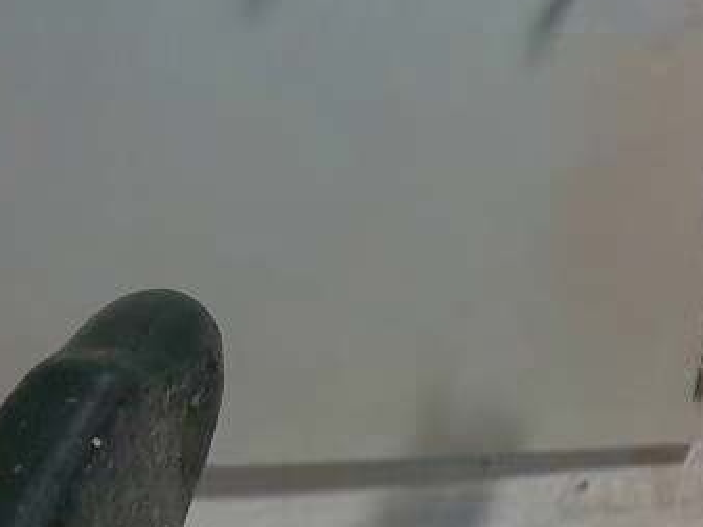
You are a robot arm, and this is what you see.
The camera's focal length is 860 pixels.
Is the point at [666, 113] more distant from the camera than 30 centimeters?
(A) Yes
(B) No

(B) No

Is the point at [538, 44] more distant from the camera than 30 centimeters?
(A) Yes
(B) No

(B) No

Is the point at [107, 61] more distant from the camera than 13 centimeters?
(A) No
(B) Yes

(B) Yes

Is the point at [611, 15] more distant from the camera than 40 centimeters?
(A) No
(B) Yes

(A) No

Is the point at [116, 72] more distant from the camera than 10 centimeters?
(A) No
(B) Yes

(B) Yes

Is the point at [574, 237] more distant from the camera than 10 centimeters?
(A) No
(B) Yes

(B) Yes

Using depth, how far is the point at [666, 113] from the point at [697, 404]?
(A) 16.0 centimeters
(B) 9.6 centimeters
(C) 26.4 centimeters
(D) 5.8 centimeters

(B) 9.6 centimeters

